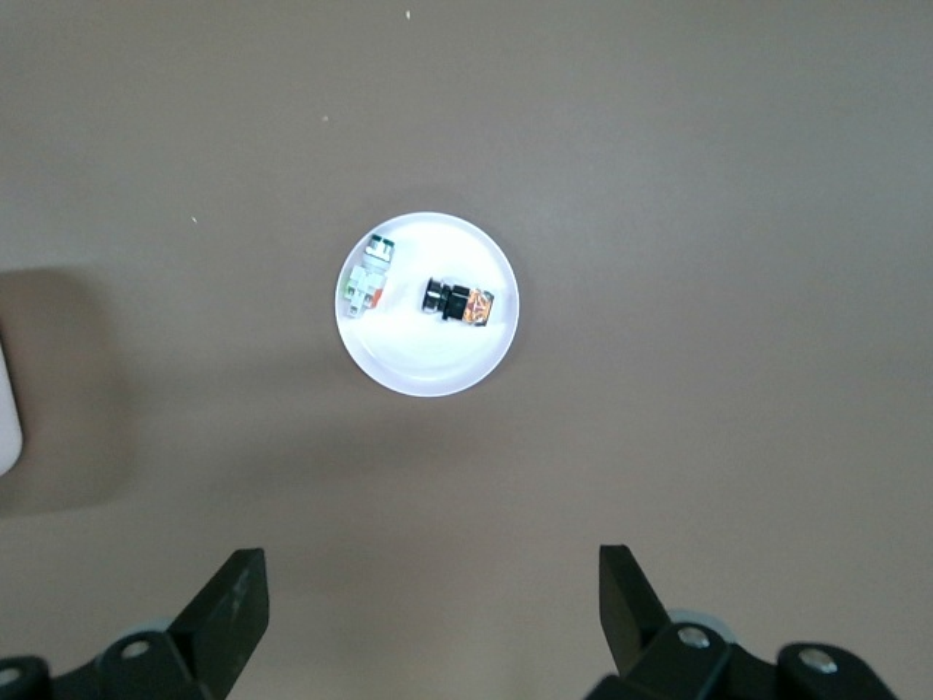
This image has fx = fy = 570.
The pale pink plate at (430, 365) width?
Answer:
Maybe 18.5 centimetres.
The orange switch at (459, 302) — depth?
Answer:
Somewhere near 57.1 centimetres.
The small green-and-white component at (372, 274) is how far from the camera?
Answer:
Estimated at 54.5 centimetres.
